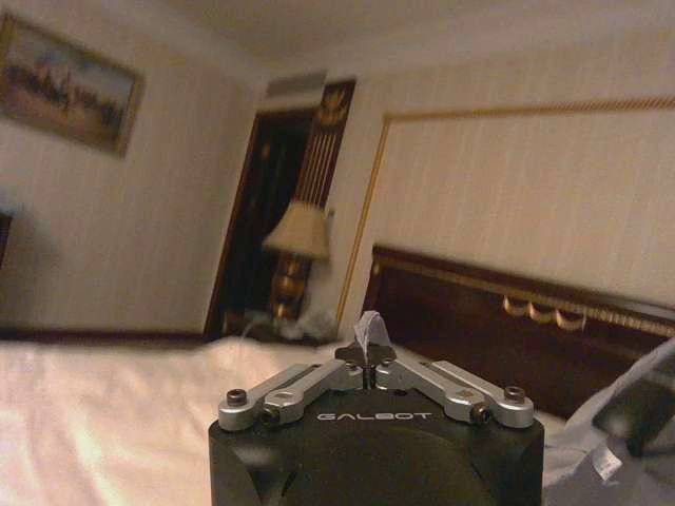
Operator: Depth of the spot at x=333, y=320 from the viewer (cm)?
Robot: 264.6 cm
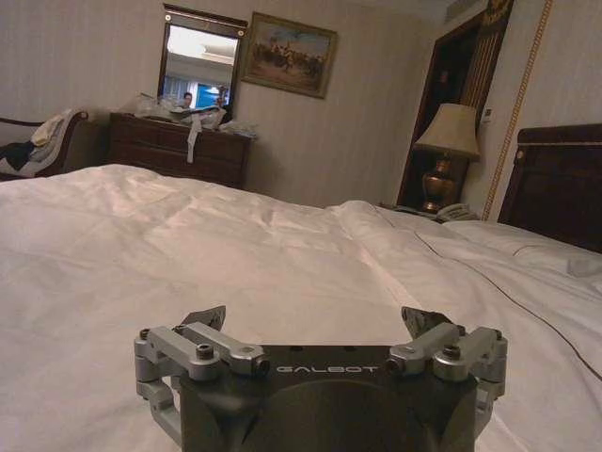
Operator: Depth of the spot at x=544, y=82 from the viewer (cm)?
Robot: 198.7 cm
